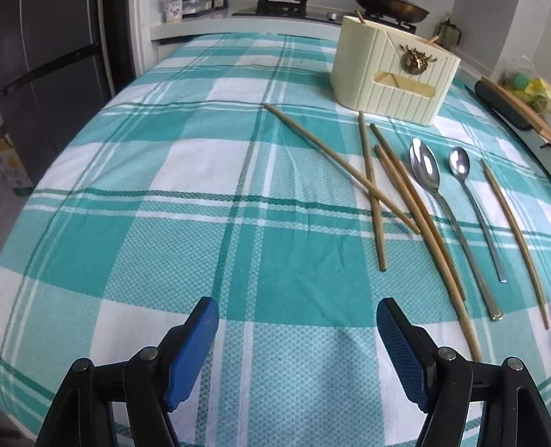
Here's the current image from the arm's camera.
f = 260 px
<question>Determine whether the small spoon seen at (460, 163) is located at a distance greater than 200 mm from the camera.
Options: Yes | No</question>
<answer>Yes</answer>
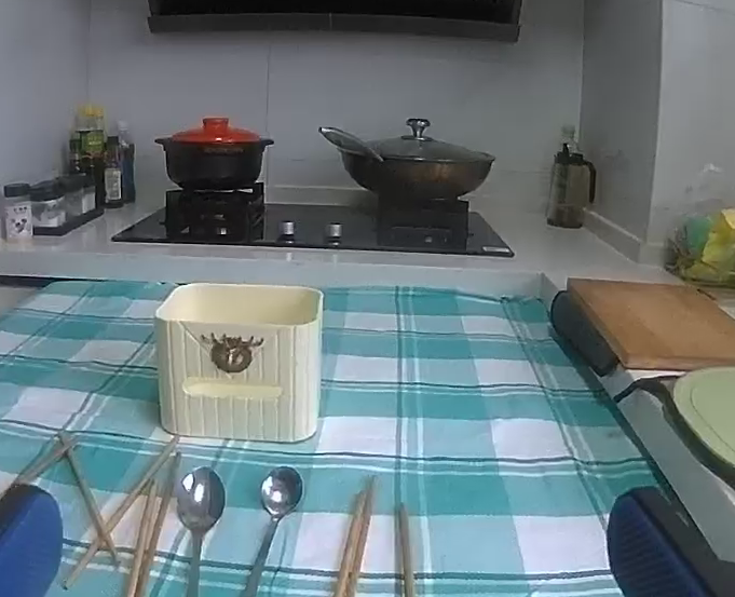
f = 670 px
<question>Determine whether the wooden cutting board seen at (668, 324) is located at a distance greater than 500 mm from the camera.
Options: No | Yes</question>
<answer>Yes</answer>
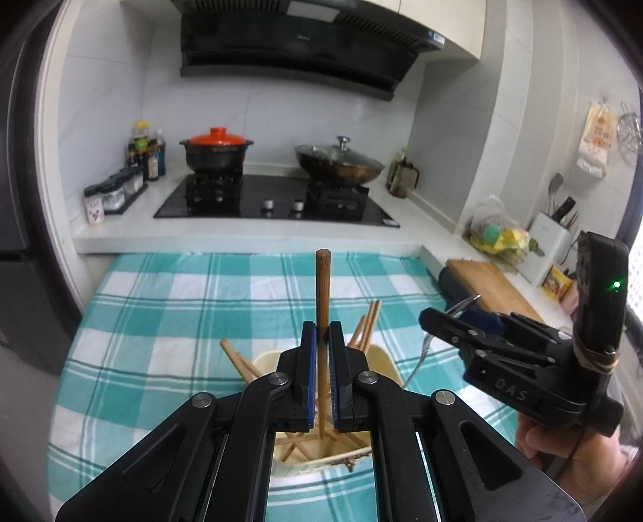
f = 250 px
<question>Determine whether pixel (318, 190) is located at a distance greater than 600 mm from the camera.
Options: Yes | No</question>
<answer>Yes</answer>
